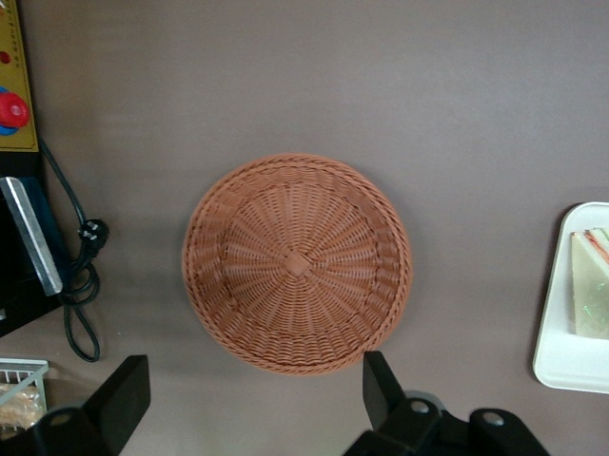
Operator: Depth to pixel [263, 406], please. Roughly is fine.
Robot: 579 mm
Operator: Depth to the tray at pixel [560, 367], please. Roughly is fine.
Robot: 516 mm
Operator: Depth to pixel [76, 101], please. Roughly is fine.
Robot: 507 mm
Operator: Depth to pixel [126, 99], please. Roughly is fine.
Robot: 500 mm
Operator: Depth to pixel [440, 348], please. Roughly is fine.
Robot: 532 mm
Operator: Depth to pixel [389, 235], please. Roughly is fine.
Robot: 462 mm
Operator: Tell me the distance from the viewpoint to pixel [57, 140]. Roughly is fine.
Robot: 520 mm
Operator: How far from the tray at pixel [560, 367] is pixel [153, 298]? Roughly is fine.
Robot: 598 mm
